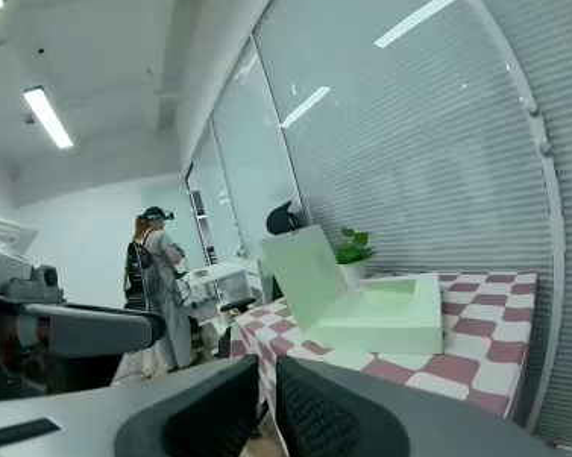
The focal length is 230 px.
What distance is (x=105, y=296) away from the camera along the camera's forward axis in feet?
10.38

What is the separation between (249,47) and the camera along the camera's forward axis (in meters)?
1.40

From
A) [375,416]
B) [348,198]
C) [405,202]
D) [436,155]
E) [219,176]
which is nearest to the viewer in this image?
[375,416]

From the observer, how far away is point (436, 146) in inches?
27.45

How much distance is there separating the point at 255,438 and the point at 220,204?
2.20 metres

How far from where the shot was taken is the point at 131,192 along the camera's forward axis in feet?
11.53

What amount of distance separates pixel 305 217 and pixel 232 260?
1.46m

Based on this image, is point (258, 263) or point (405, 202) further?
point (258, 263)

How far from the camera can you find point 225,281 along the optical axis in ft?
6.76

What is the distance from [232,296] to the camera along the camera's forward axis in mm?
2062

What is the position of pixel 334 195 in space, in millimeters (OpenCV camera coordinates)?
(242, -167, 1136)

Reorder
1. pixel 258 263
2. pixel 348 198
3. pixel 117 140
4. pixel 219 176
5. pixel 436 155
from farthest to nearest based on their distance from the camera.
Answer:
pixel 117 140 → pixel 219 176 → pixel 258 263 → pixel 348 198 → pixel 436 155

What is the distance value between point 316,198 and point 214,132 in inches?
62.90

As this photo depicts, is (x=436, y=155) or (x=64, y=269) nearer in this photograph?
(x=436, y=155)

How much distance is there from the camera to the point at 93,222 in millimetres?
3195

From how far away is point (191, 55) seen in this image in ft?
7.46

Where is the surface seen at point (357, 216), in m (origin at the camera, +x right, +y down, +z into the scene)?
(0.330, -0.057, 1.049)

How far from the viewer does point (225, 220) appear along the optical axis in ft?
8.29

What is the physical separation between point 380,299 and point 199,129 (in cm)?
275.8

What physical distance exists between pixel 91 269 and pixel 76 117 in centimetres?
249.3

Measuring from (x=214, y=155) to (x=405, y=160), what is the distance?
2.08 metres

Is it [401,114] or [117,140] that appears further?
[117,140]

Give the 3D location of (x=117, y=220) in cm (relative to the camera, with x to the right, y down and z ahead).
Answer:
(-289.7, -16.7, 337.8)
